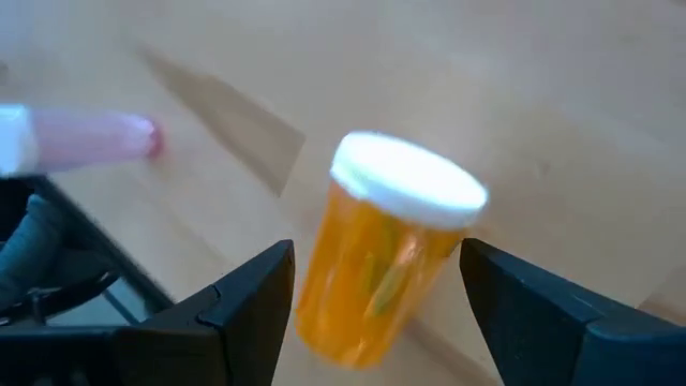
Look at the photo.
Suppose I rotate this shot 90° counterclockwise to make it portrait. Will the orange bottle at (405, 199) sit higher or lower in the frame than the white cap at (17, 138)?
higher
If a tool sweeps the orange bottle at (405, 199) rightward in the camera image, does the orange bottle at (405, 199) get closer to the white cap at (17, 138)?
no
